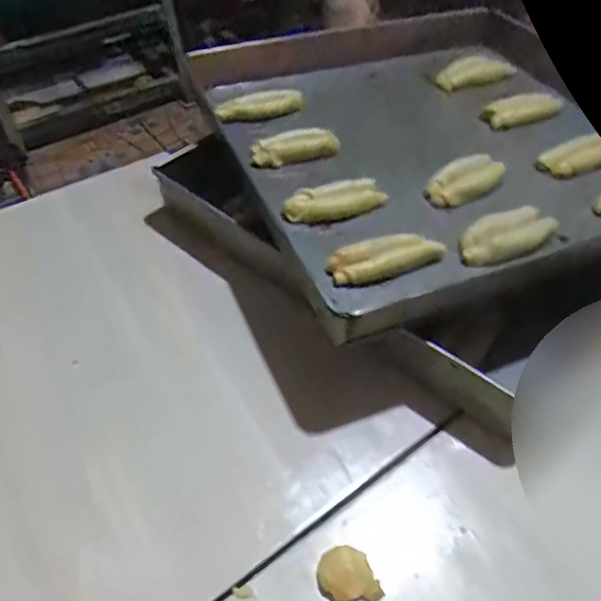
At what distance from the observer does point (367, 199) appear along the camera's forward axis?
0.547m

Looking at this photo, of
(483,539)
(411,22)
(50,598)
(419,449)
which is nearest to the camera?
(483,539)

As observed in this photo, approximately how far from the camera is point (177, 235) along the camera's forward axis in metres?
0.637

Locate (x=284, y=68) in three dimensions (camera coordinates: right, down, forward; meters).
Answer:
(-0.021, -0.303, 0.726)

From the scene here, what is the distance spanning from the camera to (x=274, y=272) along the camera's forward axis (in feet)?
1.940

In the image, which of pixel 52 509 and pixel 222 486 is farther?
pixel 222 486

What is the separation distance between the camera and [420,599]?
39.2cm

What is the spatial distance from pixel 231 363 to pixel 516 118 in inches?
17.42

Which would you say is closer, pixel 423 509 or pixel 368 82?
pixel 423 509

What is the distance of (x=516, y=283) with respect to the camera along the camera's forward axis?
1.522 ft

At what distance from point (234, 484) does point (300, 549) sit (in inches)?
9.87

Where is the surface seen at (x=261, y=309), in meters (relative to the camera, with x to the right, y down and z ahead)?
(-0.044, 0.011, 0.620)

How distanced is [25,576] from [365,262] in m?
0.456

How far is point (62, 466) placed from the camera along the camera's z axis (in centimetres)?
57.8

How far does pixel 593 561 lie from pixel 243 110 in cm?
55.6

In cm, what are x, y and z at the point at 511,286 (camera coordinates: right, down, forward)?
(17.6, -1.2, 46.3)

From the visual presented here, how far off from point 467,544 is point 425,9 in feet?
2.193

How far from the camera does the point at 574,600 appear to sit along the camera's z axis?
38.6 centimetres

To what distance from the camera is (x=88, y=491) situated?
22.97 inches

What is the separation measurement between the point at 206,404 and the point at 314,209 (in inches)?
9.85

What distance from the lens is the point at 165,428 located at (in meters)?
0.611

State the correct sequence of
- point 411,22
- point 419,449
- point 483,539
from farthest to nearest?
point 411,22 > point 419,449 > point 483,539

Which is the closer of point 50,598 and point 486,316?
point 486,316
